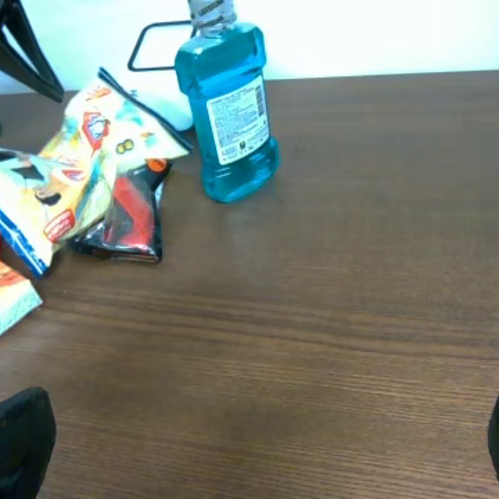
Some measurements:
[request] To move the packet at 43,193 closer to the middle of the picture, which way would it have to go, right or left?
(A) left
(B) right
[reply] B
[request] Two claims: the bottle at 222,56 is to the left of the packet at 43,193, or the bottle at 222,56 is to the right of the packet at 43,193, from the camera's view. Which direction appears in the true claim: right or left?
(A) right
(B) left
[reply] A
